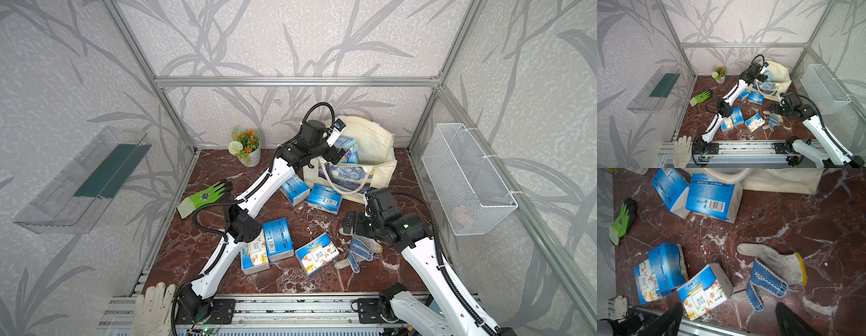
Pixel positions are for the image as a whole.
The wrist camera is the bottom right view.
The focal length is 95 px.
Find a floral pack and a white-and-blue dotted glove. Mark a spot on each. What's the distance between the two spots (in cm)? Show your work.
Floral pack: pixel (706, 291), depth ≈ 23.4 cm
White-and-blue dotted glove: pixel (771, 268), depth ≈ 23.8 cm
Gap in the image plane ≈ 17.2 cm
Depth gap = 23.8 − 23.4 = 0.4 cm
Straight-line distance = √(gap in the image plane² + depth gap²) = √(17.2² + 0.4²) = 17.2 cm
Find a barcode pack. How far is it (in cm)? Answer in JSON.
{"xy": [711, 197], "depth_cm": 22.8}
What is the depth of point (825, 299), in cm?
21.3
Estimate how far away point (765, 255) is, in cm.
24.8
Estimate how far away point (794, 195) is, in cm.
23.2
